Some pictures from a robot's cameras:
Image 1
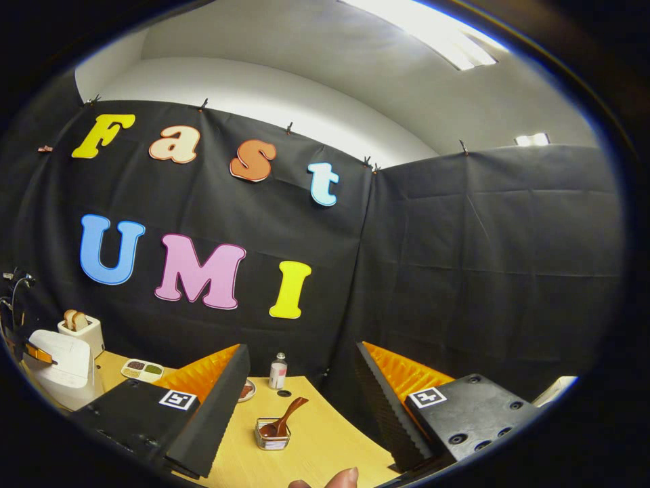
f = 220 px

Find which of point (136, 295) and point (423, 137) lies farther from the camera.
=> Point (423, 137)
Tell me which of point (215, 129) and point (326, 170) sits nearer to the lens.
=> Point (215, 129)
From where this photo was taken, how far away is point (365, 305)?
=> 105.5 cm
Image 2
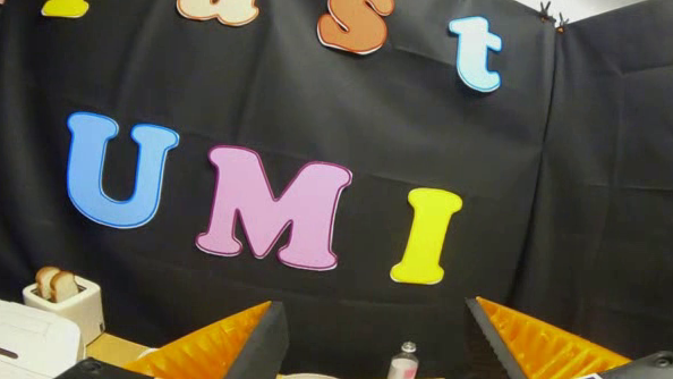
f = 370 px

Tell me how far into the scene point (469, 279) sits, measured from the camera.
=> 99.4 cm
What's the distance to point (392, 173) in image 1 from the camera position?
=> 120.5 cm
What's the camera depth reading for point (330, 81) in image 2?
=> 93.2 cm
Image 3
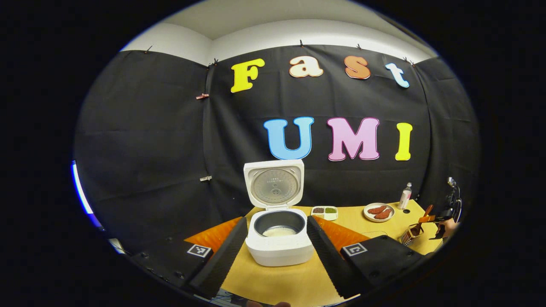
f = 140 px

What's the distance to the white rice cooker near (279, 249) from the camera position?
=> 29.2 cm
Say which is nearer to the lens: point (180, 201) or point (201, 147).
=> Point (180, 201)
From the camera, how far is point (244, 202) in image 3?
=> 104.3 cm
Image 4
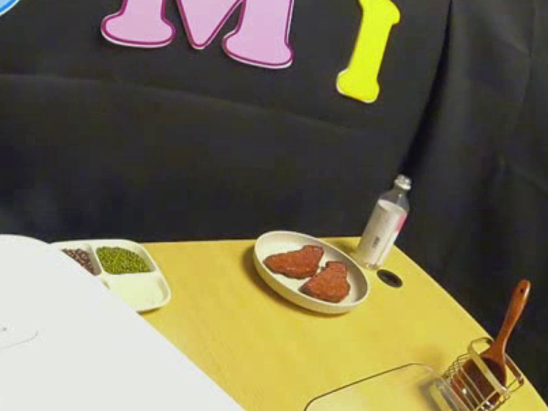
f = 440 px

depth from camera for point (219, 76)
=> 68.1 cm
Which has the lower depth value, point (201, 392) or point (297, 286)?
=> Point (201, 392)
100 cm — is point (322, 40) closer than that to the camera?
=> Yep
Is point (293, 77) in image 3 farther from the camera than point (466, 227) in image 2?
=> Nope
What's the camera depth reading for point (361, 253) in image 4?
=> 83.7 cm
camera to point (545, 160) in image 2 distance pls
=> 102.5 cm
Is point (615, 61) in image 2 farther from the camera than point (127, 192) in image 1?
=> Yep
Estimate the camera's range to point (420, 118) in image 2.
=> 97.4 cm
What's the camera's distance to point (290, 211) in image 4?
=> 93.4 cm
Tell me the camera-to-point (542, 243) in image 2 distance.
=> 96.7 cm
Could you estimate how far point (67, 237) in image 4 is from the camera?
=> 63.5 cm
